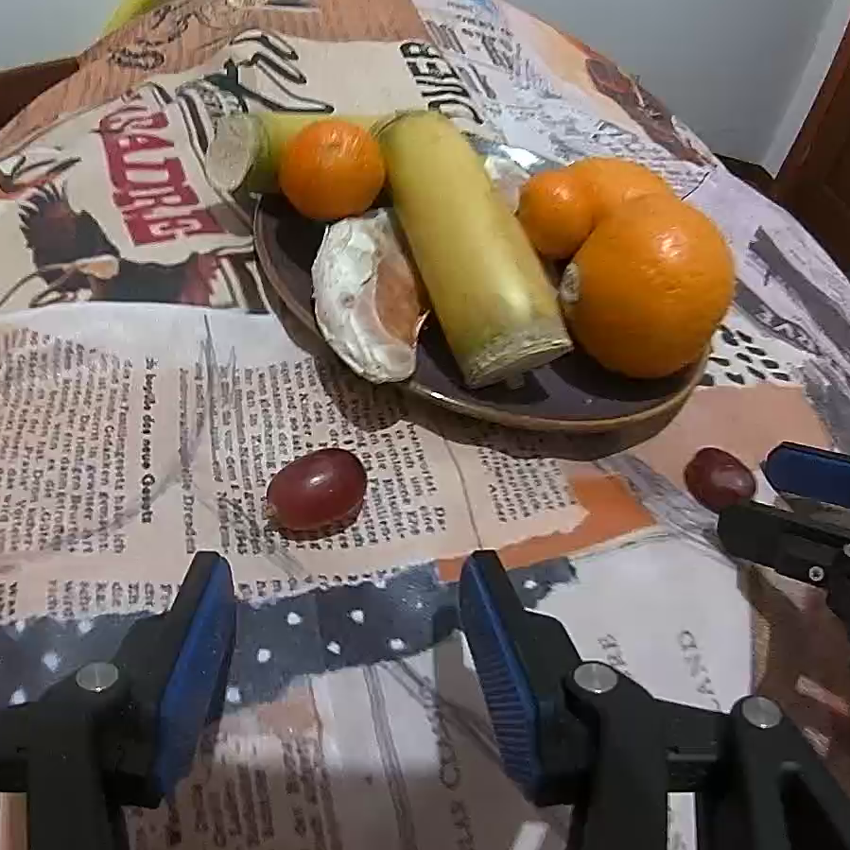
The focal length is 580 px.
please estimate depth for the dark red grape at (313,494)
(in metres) 0.144 metres
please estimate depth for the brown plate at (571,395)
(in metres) 0.189 metres
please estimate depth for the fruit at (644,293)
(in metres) 0.159 metres
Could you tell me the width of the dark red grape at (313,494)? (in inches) 1.0 inches
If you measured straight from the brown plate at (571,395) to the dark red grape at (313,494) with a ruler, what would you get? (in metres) 0.100 metres
